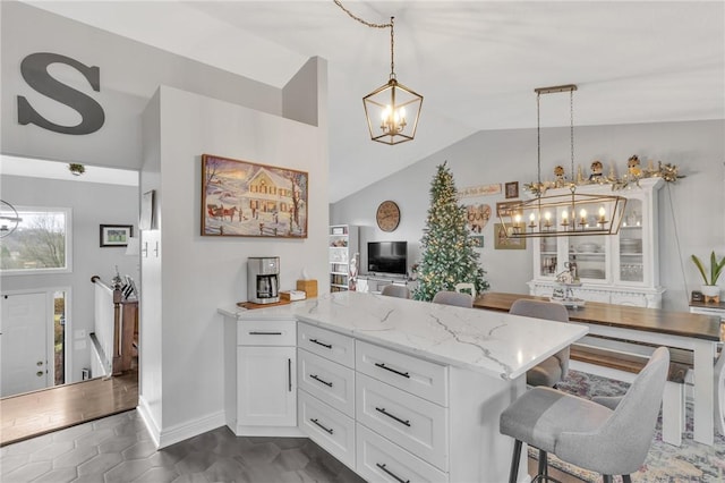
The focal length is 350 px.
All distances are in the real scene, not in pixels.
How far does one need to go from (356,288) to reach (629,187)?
5.32m

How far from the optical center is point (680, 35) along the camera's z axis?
223 centimetres

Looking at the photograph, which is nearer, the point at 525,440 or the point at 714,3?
the point at 525,440

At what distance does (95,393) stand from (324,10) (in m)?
3.75

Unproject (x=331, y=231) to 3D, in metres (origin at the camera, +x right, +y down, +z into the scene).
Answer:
(-0.75, -0.23, 8.31)

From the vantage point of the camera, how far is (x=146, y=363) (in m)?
2.71

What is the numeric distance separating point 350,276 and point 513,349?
21.5 ft

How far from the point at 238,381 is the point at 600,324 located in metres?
2.80

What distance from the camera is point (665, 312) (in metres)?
3.00

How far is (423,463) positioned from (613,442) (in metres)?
0.75

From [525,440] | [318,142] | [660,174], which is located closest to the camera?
[525,440]

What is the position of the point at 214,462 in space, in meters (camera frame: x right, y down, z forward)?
(-0.93, 1.39, 2.18)

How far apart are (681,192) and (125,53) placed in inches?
241

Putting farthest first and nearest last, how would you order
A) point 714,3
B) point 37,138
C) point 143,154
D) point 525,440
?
point 143,154 > point 37,138 > point 714,3 > point 525,440

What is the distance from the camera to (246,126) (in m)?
2.80

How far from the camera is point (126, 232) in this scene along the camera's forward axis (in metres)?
5.62

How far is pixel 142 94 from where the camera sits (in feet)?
9.10

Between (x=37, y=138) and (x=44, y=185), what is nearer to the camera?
(x=37, y=138)

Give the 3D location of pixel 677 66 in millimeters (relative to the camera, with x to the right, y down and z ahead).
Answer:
(2414, -1339, 2646)

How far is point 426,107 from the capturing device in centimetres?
473

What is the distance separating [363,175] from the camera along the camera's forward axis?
7156 mm

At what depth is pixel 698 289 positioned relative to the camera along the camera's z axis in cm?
424

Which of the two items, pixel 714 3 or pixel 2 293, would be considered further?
pixel 2 293
